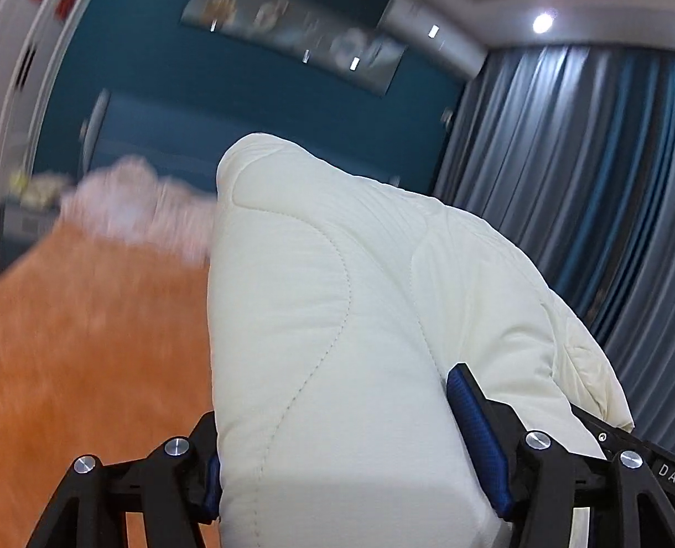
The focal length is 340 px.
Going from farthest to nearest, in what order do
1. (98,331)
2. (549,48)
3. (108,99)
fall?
(549,48) → (108,99) → (98,331)

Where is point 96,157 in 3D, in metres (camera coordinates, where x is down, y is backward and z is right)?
(-0.621, -1.393, -1.263)

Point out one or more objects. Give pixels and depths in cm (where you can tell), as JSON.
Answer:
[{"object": "teal wall", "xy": [246, 102], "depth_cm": 172.7}, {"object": "thick white quilted garment", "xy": [335, 338]}, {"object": "orange bed", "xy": [53, 371]}]

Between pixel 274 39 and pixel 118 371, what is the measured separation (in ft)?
6.333

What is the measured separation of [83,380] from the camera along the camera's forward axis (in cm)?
50.7

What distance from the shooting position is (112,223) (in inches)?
46.81

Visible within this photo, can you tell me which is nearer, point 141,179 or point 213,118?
point 141,179

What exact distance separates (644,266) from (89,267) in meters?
2.156

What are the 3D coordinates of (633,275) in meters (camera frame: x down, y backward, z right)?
(-0.014, -1.099, 1.303)

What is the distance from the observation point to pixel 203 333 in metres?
0.854

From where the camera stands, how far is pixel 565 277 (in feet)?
4.661

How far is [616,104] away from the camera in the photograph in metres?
1.195

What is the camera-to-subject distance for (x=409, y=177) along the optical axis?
2.330 metres

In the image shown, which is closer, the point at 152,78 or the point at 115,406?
the point at 115,406

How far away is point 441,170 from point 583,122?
3.759 ft

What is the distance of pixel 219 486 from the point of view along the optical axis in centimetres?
6.4

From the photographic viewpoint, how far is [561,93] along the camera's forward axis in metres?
1.505

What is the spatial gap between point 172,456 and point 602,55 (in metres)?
2.372
